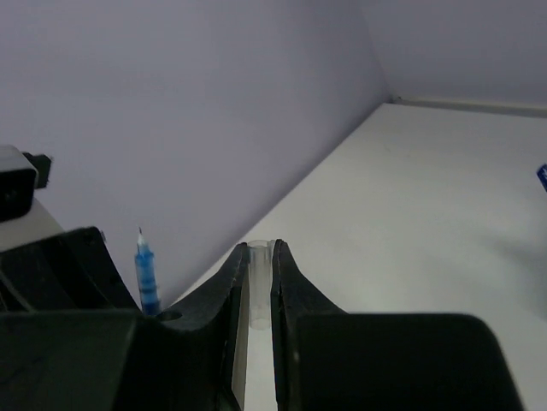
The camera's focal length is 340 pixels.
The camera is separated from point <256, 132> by 68.4 cm.
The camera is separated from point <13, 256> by 18.2 cm.
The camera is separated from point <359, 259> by 51.2 cm.
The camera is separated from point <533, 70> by 52.2 cm.
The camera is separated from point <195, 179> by 65.3 cm.
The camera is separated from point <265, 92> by 66.7 cm.
